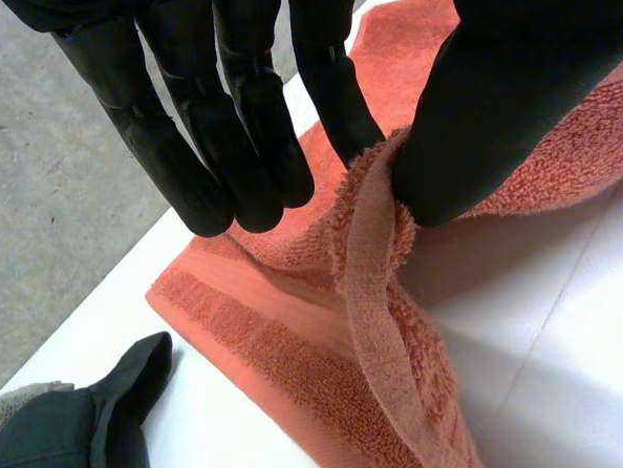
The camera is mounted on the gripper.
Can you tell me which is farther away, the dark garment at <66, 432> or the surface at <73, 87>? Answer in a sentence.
Of the two, the dark garment at <66, 432> and the surface at <73, 87>, the farther is the surface at <73, 87>.
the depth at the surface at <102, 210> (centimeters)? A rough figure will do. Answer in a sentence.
Looking through the camera, the surface at <102, 210> is about 56 cm away.
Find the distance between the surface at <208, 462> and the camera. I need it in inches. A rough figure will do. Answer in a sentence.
The estimated depth of the surface at <208, 462> from the camera is 8 in.
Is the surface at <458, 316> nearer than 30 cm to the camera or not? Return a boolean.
True
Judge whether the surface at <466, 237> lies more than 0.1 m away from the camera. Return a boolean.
True
